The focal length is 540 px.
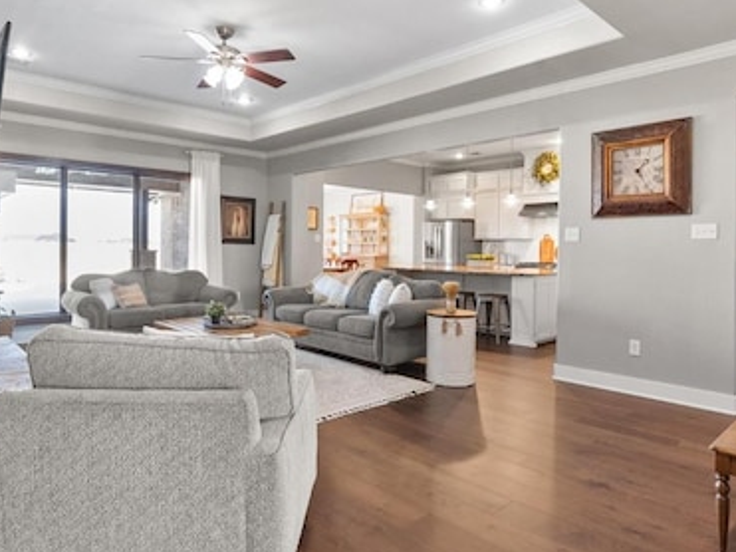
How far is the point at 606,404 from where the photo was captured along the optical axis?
4.06 m

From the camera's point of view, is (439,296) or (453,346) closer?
(453,346)

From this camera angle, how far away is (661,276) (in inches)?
164

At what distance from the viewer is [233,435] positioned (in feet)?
4.73

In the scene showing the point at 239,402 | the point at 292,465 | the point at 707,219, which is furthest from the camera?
the point at 707,219

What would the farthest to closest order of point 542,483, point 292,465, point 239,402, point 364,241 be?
point 364,241 > point 542,483 > point 292,465 > point 239,402

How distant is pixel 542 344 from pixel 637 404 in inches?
96.0

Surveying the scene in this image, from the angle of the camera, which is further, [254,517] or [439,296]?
[439,296]

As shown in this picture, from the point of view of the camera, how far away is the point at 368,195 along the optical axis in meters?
10.9

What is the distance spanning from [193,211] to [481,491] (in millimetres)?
5461

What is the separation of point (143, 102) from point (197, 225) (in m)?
1.67

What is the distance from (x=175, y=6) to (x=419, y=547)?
357 cm

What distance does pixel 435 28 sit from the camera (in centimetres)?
399

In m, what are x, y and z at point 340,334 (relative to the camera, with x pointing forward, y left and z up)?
(5.20, 0.28, -0.56)

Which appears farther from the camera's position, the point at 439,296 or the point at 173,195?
the point at 173,195

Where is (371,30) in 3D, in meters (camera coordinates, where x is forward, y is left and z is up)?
(4.03, -0.02, 1.87)

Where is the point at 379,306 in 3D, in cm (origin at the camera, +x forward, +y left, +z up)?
(489, -10, -27)

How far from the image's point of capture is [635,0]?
3.07 metres

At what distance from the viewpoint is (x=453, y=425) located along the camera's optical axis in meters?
3.50

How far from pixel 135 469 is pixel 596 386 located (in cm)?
400

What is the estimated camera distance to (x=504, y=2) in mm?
3562

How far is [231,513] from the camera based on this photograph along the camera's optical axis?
1.47 metres

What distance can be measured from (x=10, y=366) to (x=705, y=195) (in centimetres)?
493
